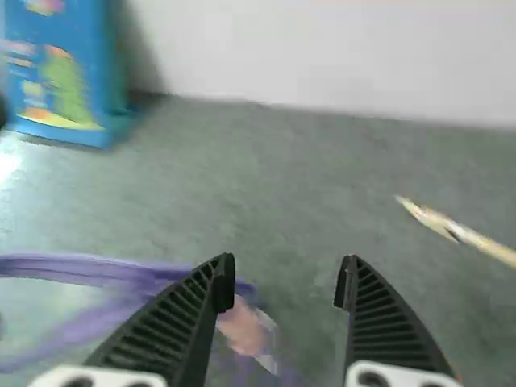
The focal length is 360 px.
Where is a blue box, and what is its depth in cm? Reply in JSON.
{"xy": [60, 72], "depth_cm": 47.3}
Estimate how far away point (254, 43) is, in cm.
44.3
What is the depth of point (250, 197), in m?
0.380
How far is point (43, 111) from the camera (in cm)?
51.0
